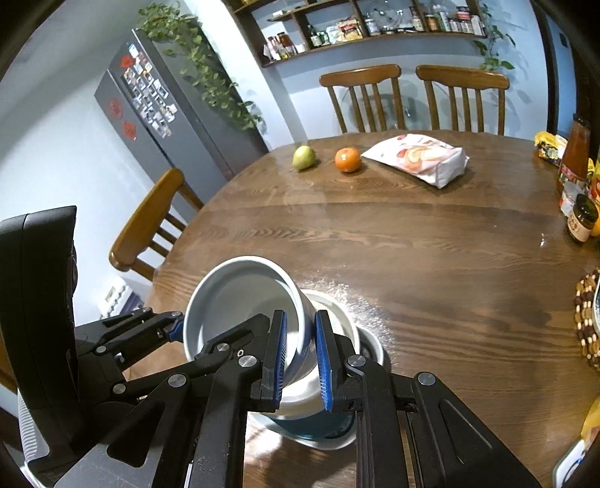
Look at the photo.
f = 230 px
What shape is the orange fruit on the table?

It is round, like a slightly flattened ball.

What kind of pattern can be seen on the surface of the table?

Brown wood grain

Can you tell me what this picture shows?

A robot gripper holds a pale bowl above other dishes on a wooden dining table, with fruit, a white packet, chairs, a fridge and wall shelves beyond.

What is the depth value of the surface at <248, 125>? (in millimeters)

about 1275 mm

